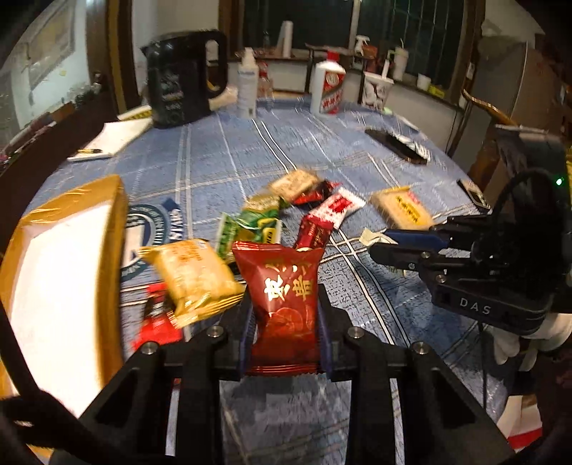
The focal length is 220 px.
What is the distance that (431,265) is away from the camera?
11.6 centimetres

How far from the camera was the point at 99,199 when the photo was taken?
224mm

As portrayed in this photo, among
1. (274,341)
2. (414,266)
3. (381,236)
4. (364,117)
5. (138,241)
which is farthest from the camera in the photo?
(364,117)

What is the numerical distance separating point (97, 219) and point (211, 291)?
0.217 meters

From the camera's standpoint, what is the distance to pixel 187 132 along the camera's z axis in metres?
0.401

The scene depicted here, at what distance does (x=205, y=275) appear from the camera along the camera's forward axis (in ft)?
0.500

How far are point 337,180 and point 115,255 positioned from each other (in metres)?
0.295

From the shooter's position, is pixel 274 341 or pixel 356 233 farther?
pixel 356 233

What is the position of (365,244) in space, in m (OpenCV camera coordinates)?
(0.069, 0.007, 0.178)

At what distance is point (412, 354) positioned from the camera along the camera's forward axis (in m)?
0.062

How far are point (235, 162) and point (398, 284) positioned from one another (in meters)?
0.275

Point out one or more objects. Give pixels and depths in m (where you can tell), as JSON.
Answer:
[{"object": "gold box", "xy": [61, 265]}, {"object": "dark red snack packet", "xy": [284, 290], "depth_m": 0.098}, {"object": "yellow pack", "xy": [193, 275], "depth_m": 0.146}]

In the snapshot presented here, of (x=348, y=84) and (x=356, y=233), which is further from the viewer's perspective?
(x=348, y=84)

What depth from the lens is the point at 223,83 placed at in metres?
0.430

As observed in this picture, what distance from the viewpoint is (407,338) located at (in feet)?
0.512

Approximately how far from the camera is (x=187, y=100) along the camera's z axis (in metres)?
0.396

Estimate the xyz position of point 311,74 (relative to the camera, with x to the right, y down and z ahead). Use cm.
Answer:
(18.5, -106.6, 116.6)

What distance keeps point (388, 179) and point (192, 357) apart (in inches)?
13.96
